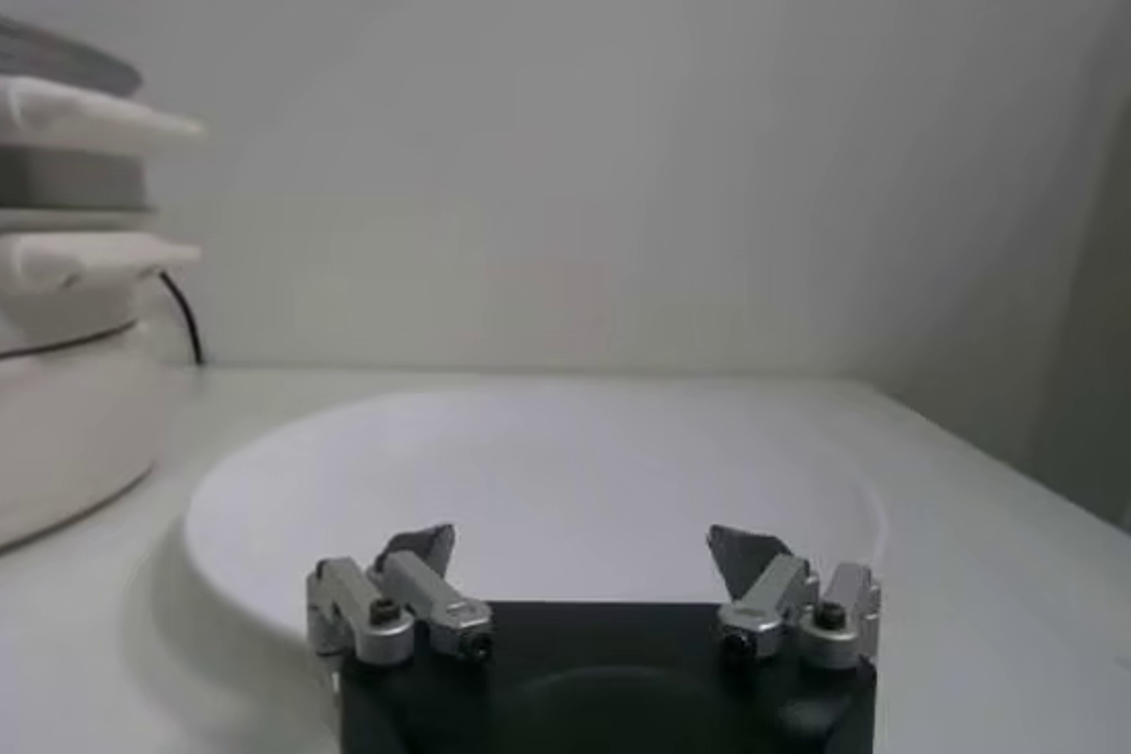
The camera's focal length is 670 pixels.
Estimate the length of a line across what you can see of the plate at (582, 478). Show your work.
Physical span ≈ 29.9 cm
Opposite edges: (182, 532), (858, 470)
Apparent span = √((858 − 182)² + (532 − 470)²) = 679 px
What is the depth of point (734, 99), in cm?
57.1
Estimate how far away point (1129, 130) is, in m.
0.57
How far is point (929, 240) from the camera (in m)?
0.60
